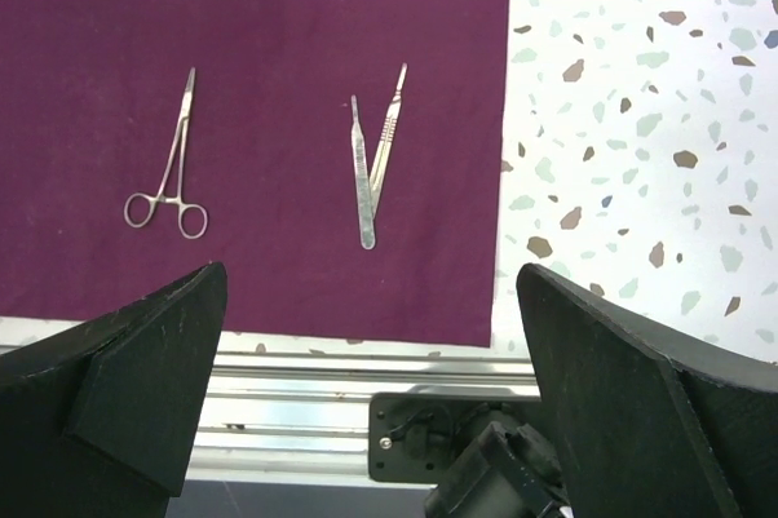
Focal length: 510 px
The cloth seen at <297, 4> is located 33.4 cm from the end effector's fingertips.
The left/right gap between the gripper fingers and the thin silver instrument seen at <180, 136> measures 16.2 cm to the left.
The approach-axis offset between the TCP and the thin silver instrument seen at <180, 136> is 23.9 cm.
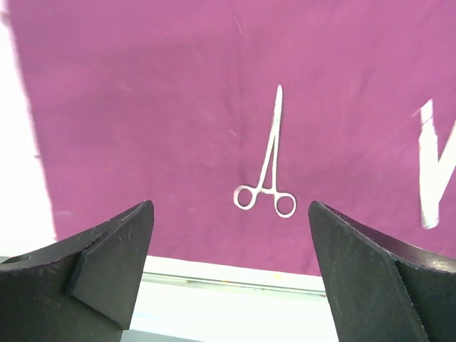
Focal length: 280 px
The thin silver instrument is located 17.2 cm from the end effector's fingertips.
